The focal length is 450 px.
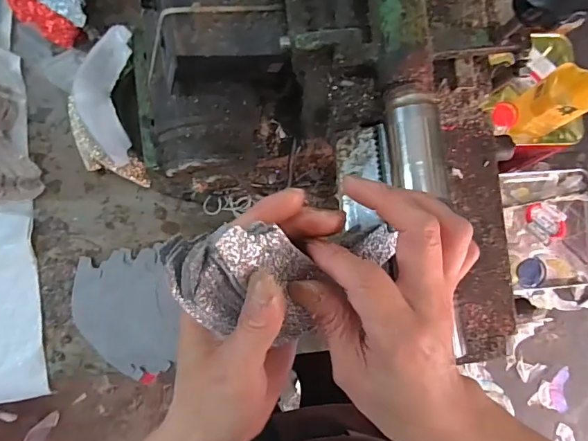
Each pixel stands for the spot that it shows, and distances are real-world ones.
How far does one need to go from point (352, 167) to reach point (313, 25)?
0.351 feet

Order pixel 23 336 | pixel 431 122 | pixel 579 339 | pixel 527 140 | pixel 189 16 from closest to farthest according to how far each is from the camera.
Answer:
pixel 431 122 < pixel 189 16 < pixel 23 336 < pixel 527 140 < pixel 579 339

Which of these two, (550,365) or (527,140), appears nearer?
(527,140)

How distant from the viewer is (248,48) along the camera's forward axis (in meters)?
0.341

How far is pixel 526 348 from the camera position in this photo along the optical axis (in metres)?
1.250

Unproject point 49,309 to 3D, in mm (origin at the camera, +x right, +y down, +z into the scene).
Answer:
(-273, 100, 534)

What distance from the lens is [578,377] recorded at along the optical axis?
1248mm

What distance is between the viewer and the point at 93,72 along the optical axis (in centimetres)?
47.4

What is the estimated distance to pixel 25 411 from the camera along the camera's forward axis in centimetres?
119.5

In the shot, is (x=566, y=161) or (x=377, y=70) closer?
(x=377, y=70)

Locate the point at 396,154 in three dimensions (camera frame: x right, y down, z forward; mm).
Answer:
(69, -44, 297)

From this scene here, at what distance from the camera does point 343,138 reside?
33.5 centimetres

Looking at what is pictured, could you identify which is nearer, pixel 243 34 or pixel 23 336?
pixel 243 34

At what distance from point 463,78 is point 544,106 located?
0.594 metres

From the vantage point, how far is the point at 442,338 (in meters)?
0.215

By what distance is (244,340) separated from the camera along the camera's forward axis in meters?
0.209

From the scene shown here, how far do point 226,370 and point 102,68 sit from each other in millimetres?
381

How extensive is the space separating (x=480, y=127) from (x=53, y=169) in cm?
46.4

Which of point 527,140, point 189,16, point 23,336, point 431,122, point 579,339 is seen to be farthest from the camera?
point 579,339

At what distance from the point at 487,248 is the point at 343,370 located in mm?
167

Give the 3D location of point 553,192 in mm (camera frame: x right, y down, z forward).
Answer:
(535, -57, 895)

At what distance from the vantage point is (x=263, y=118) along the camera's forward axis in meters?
0.473

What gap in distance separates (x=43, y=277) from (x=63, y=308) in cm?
4.2
